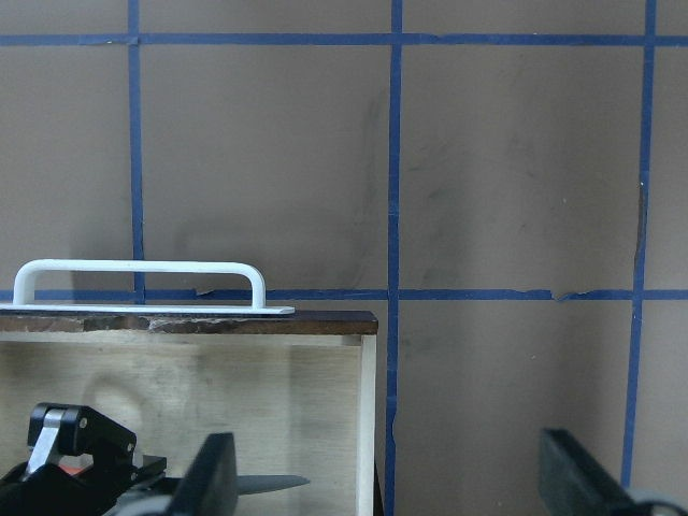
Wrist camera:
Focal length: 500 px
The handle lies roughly 0.291 metres from the fingertips.
